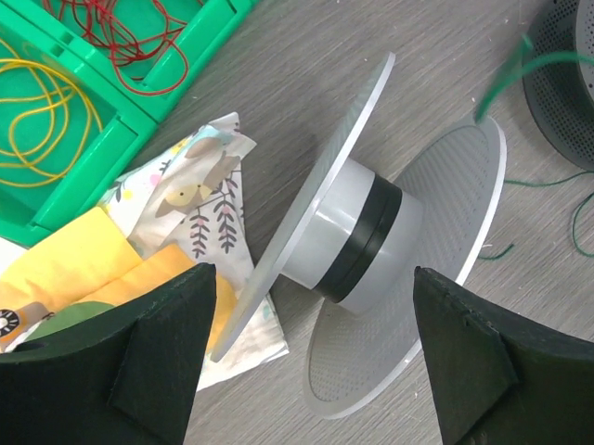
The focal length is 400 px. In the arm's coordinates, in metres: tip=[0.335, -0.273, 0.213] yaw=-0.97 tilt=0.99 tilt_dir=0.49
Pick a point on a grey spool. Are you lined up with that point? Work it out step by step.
Grey spool: pixel (575, 129)
Going straight down, the gripper lands at: (295, 271)
Gap right in the picture ≈ 0.285 m
Gap up in the picture ≈ 0.135 m
Picture right, in the arm's axes = (cos(yaw), sin(yaw)) = (cos(-0.97), sin(-0.97)) = (0.565, -0.825)
Picture up, in the arm's axes = (-sin(yaw), cos(yaw)) = (0.825, 0.565)
Move = gap right × picture right + gap up × picture up = 0.285 × (0.565, -0.825) + 0.135 × (0.825, 0.565) = (0.272, -0.159) m
Target = tip + move = (0.335, -0.273) + (0.272, -0.159) = (0.607, -0.432) m
Length of the move = √(0.272² + (-0.159)²) = 0.315 m
Lined up (within 0.02 m)? 0.315 ≥ 0.02, so no
